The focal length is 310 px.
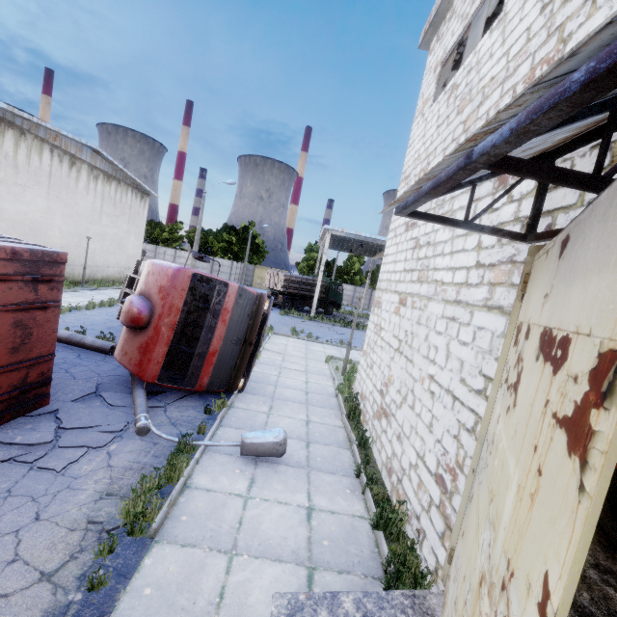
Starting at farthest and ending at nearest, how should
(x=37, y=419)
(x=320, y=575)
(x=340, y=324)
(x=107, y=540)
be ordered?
(x=340, y=324), (x=37, y=419), (x=320, y=575), (x=107, y=540)

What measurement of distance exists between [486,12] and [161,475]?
10.3m

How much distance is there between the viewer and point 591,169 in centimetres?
273

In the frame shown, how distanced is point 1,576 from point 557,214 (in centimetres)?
665

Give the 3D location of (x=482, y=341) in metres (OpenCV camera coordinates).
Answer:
(2.14, 0.41, 3.79)

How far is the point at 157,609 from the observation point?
3131 mm

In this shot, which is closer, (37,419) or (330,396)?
(37,419)

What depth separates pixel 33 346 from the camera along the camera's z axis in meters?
5.61

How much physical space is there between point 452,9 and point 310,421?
10919mm

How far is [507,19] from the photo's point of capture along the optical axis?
478cm

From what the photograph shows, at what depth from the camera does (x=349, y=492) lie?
551 cm

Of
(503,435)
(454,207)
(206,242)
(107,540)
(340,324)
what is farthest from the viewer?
(206,242)

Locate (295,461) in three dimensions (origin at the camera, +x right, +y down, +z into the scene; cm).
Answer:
(-26, 302, 609)

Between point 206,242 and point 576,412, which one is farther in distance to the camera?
point 206,242

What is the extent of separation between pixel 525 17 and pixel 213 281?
8.13 metres

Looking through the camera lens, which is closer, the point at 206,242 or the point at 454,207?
the point at 454,207

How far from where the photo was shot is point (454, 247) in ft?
16.5

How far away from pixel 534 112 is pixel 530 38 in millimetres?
4383

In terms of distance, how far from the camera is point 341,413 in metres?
8.77

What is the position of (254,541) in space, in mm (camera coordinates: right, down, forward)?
(-730, 3119, 4133)

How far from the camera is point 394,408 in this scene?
6215 mm

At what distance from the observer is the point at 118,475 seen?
479cm

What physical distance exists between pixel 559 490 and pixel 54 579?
466cm
